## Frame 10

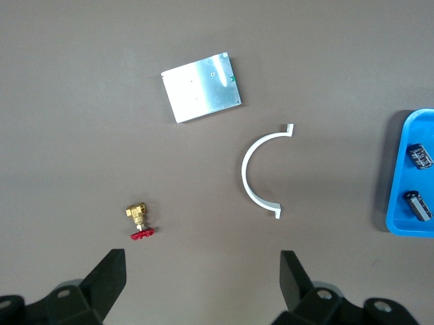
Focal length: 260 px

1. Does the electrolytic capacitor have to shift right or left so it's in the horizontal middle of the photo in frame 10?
left
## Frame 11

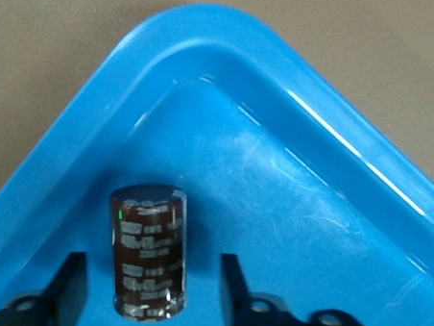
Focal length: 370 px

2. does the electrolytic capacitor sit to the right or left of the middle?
left
